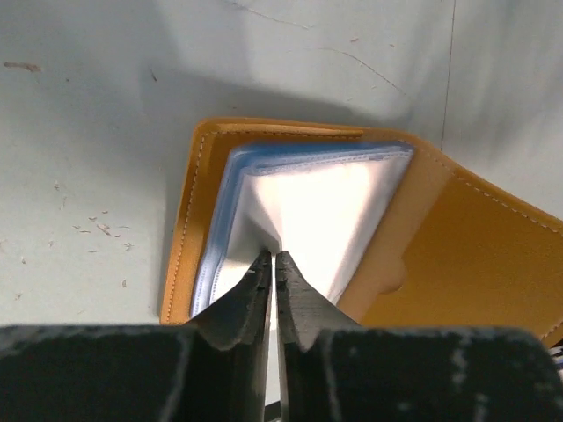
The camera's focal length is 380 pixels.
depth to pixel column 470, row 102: 0.141 m.
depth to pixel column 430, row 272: 0.144 m.
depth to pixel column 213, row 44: 0.100 m.
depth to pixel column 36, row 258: 0.125 m.
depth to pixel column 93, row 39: 0.091 m.
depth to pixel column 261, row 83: 0.111 m.
